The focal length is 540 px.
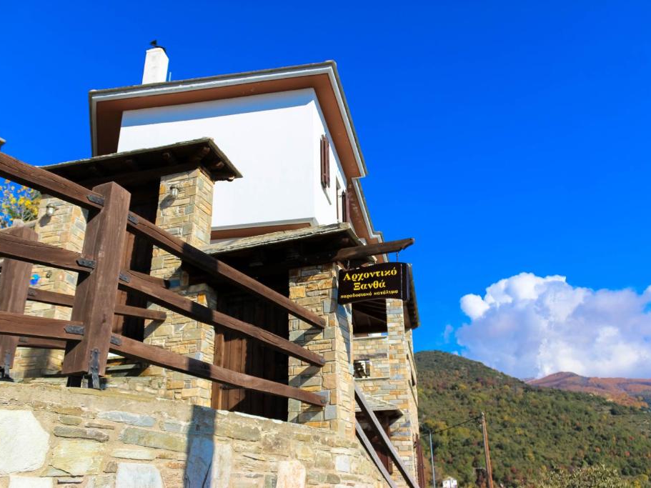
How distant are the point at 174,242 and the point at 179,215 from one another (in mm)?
4644

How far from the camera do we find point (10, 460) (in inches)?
126

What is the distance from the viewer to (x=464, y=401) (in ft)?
155

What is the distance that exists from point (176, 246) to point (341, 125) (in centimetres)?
1010

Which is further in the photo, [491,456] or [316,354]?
[491,456]

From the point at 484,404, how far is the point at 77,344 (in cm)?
4733

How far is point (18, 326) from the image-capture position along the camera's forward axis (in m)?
3.49

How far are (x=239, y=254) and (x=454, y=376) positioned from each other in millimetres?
54113

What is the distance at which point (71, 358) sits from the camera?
3.77m

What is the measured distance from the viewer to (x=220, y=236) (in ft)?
41.6

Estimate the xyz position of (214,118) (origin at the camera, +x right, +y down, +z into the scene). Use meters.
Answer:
(-2.76, -3.11, 13.34)

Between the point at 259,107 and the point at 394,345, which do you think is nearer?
the point at 259,107

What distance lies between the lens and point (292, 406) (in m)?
7.24

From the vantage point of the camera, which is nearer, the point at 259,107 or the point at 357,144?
the point at 259,107

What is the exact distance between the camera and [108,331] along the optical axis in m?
3.92

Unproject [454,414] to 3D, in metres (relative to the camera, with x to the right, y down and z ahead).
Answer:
(10.52, 13.96, 43.81)

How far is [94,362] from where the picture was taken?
3.79 metres

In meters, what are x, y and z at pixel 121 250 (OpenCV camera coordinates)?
(-1.62, 0.05, 4.27)

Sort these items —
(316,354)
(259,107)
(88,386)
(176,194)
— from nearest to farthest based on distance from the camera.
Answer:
1. (88,386)
2. (316,354)
3. (176,194)
4. (259,107)

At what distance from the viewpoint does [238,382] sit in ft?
17.9

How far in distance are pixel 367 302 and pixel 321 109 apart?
16.5ft

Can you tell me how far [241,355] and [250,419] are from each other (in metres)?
3.19

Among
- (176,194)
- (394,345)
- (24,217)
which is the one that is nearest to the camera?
(176,194)
